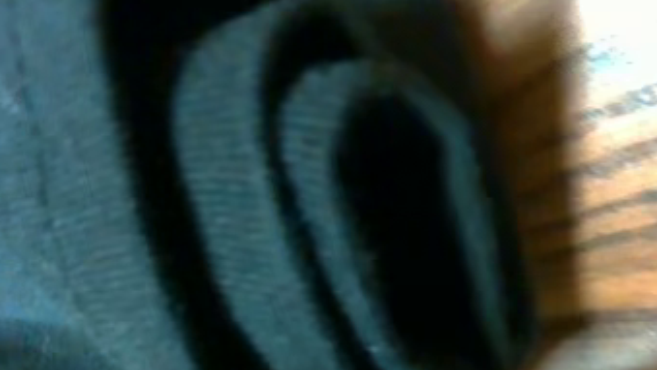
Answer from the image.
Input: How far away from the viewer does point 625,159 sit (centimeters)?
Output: 6
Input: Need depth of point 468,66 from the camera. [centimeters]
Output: 6
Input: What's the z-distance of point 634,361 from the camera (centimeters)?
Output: 7
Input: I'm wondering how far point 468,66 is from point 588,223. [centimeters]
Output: 2
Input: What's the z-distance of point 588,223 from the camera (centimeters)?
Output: 6
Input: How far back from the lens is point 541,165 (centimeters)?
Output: 6
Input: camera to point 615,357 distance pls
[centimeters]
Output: 7
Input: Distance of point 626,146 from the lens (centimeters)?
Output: 6
